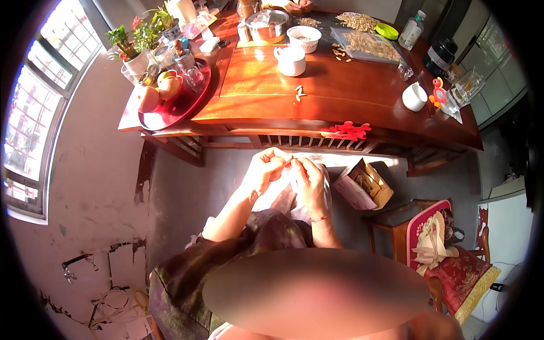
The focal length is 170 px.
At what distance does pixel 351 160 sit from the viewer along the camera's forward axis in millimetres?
1128

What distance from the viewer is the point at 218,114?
47.4 centimetres

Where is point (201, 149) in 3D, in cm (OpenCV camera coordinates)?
(-51.7, -13.3, 118.4)

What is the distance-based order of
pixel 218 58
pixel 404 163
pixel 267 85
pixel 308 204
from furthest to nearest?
pixel 404 163
pixel 218 58
pixel 267 85
pixel 308 204

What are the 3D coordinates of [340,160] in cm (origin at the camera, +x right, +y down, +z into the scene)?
(46.8, -5.4, 114.3)

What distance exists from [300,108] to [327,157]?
768 millimetres

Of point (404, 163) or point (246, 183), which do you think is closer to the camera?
point (246, 183)

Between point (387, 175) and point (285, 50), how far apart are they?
1.10 meters

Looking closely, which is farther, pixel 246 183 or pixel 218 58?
pixel 218 58

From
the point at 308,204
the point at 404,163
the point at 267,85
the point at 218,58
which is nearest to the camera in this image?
the point at 308,204

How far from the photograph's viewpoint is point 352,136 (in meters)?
0.54

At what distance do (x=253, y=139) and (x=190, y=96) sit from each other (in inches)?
20.58

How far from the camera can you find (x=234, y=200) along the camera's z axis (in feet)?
1.24

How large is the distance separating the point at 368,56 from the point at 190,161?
1.21 meters

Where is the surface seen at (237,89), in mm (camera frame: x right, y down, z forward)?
(-108, -241, 492)

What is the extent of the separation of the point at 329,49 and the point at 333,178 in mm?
856

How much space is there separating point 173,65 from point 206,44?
0.16 m

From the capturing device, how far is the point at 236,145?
118.6 centimetres

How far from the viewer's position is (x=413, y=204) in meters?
0.92

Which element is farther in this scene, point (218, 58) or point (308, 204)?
point (218, 58)

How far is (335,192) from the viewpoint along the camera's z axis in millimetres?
1049

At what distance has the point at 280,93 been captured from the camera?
47.2cm

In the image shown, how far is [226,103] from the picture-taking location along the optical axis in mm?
480
